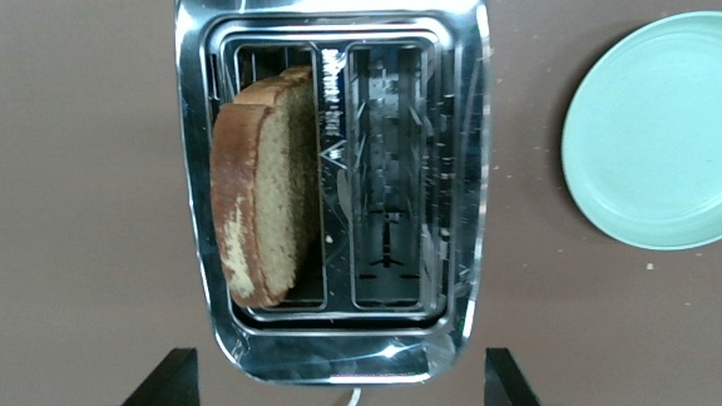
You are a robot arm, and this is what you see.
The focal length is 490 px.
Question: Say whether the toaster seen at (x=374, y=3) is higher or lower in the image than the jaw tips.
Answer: higher

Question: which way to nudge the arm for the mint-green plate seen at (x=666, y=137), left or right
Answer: right

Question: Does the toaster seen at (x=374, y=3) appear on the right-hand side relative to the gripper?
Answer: yes

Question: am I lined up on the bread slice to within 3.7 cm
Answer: no

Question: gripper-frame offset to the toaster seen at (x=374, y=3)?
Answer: 1.0 cm to the right, 13.4 cm up and 6.5 cm forward

